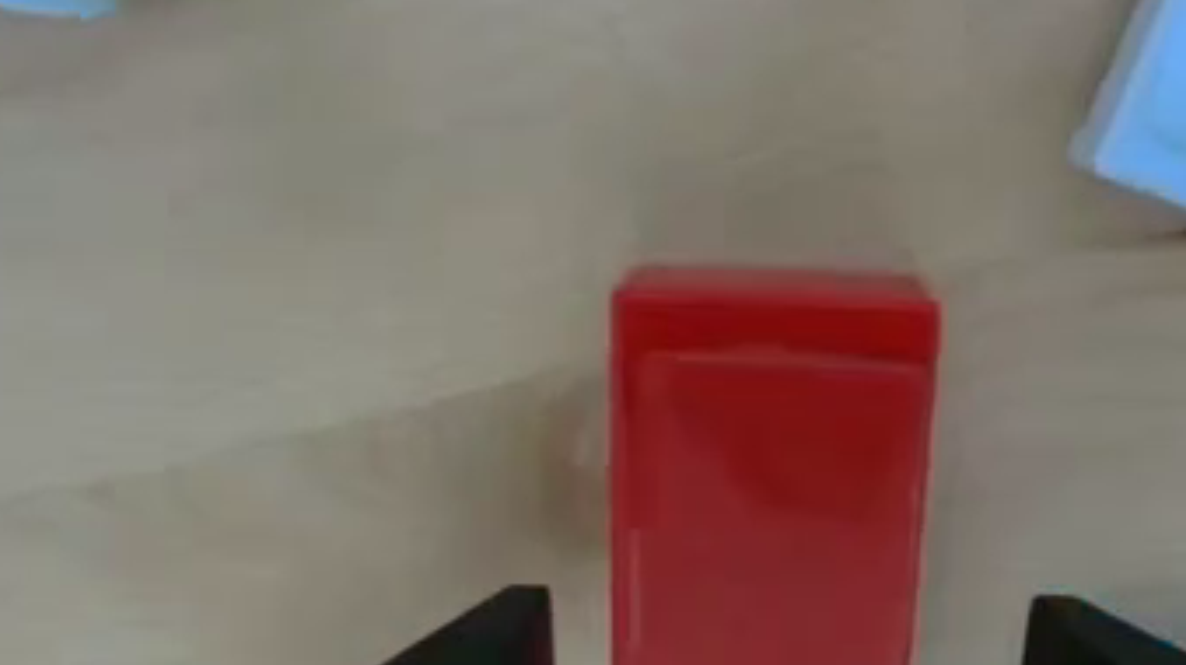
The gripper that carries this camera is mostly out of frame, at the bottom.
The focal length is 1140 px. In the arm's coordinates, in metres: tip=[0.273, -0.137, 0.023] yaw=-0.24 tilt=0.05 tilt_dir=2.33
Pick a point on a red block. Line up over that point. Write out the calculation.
Red block: pixel (764, 530)
Going straight down, the gripper lands at: (780, 610)
Offset right in the picture ≈ -0.002 m
Offset up in the picture ≈ 0.009 m
Picture right, in the arm's axes = (cos(yaw), sin(yaw)) = (cos(-0.24), sin(-0.24)) = (0.971, -0.238)
Picture up, in the arm's axes = (-sin(yaw), cos(yaw)) = (0.238, 0.971)
Move = offset right * picture right + offset up * picture up = -0.002 * (0.971, -0.238) + 0.009 * (0.238, 0.971) = (0.000, 0.009) m
Target = tip + move = (0.273, -0.137) + (0.000, 0.009) = (0.273, -0.128) m
Length of the move = sqrt(0.000^2 + 0.009^2) = 0.009 m
Lined up to begin with (within 0.02 m)? 0.009 < 0.02, so yes
